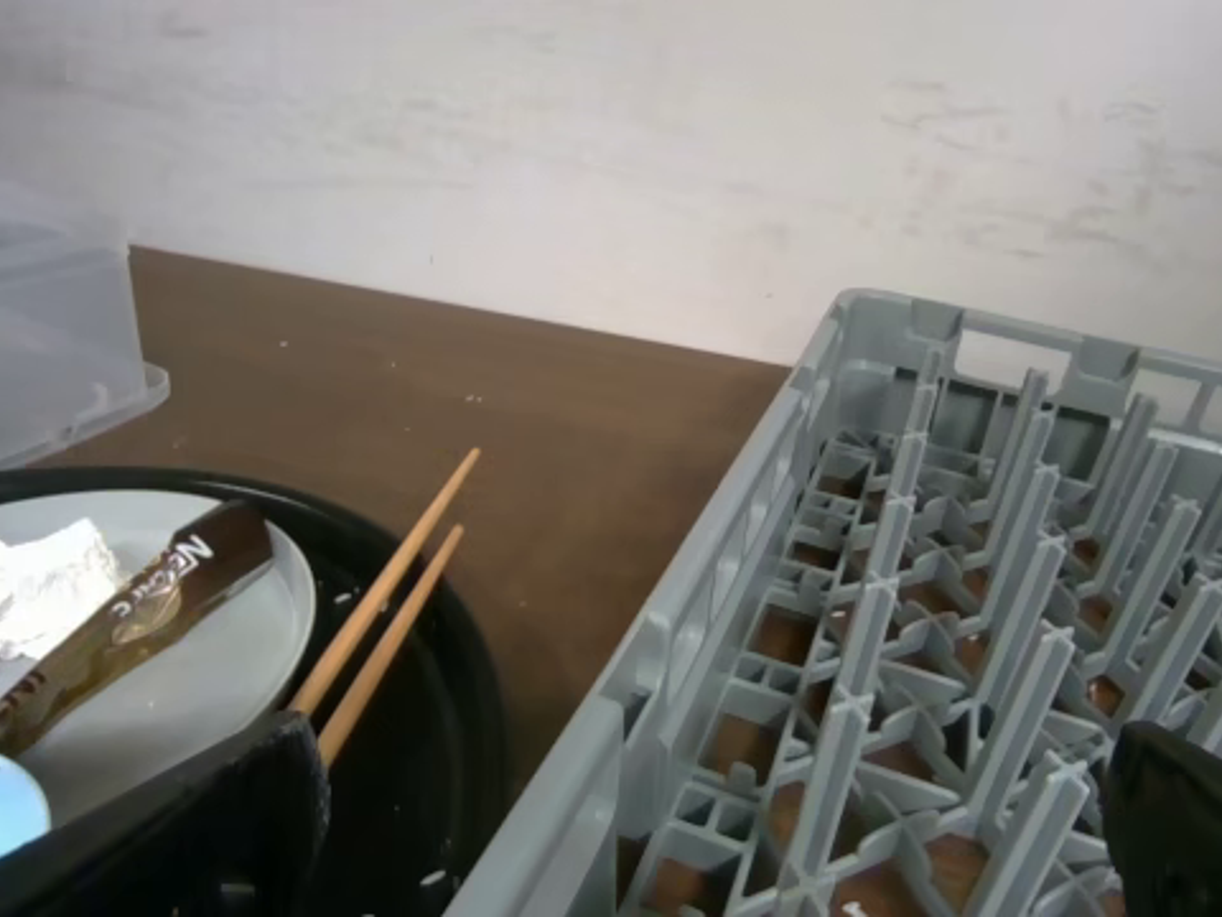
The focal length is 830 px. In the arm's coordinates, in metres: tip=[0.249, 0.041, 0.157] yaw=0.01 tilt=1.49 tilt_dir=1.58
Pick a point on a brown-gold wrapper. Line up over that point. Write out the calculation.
Brown-gold wrapper: pixel (146, 592)
Where the gripper would land: below the image
Error right in the image ≈ -0.189 m
Error up in the image ≈ 0.164 m
Image right, in the arm's axes = (cos(yaw), sin(yaw)) = (cos(0.01), sin(0.01)) = (1.000, 0.010)
Image up, in the arm's axes = (-sin(yaw), cos(yaw)) = (-0.010, 1.000)
Move = error right · image right + error up · image up = -0.189 · (1.000, 0.010) + 0.164 · (-0.010, 1.000) = (-0.191, 0.162) m
Goal = tip + move = (0.249, 0.041) + (-0.191, 0.162) = (0.058, 0.203) m
Distance to move = √((-0.191)² + 0.162²) = 0.250 m
Already lined up (within 0.02 m)? 0.250 ≥ 0.02, so no
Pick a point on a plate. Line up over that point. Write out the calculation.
Plate: pixel (222, 673)
Where the gripper would land: below the image
Error right in the image ≈ -0.164 m
Error up in the image ≈ 0.158 m
Image right, in the arm's axes = (cos(yaw), sin(yaw)) = (cos(0.01), sin(0.01)) = (1.000, 0.010)
Image up, in the arm's axes = (-sin(yaw), cos(yaw)) = (-0.010, 1.000)
Move = error right · image right + error up · image up = -0.164 · (1.000, 0.010) + 0.158 · (-0.010, 1.000) = (-0.166, 0.156) m
Goal = tip + move = (0.249, 0.041) + (-0.166, 0.156) = (0.083, 0.197) m
Distance to move = √((-0.166)² + 0.156²) = 0.228 m
Already lined up (within 0.02 m)? 0.228 ≥ 0.02, so no
